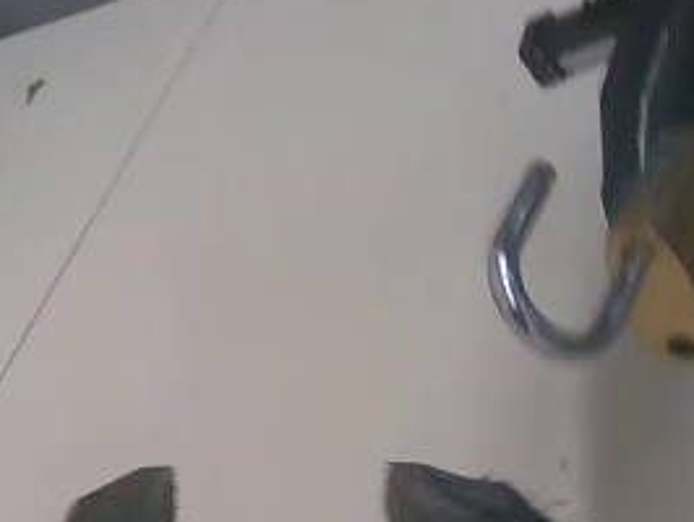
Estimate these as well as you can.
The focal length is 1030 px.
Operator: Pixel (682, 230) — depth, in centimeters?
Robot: 13 cm
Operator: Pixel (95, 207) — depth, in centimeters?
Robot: 50 cm
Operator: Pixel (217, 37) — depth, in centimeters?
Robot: 62 cm
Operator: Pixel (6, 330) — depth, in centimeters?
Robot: 44 cm
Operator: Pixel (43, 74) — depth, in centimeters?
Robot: 71 cm
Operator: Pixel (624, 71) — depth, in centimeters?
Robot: 16 cm
